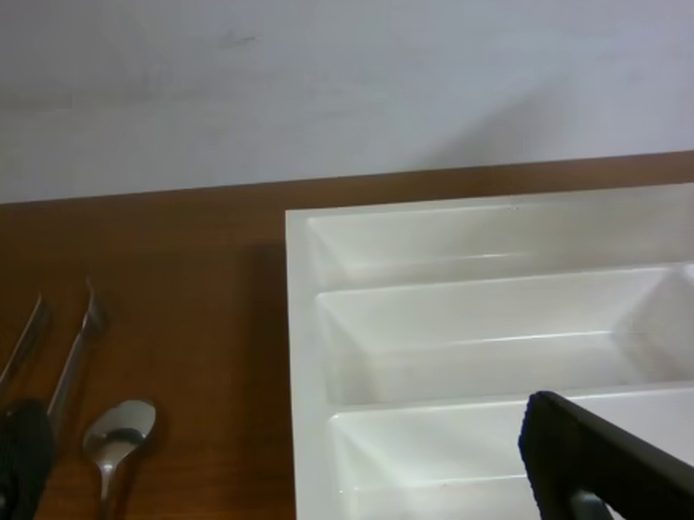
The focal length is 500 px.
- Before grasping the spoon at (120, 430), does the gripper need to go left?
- Yes.
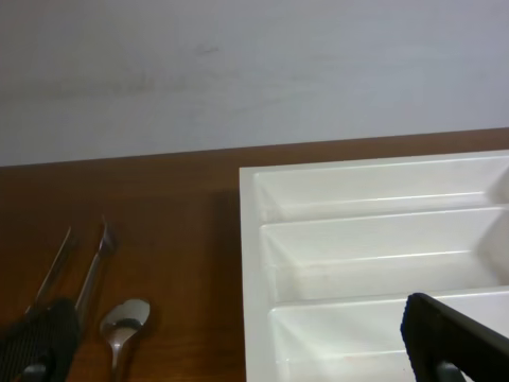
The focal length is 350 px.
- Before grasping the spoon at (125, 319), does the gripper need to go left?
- Yes.
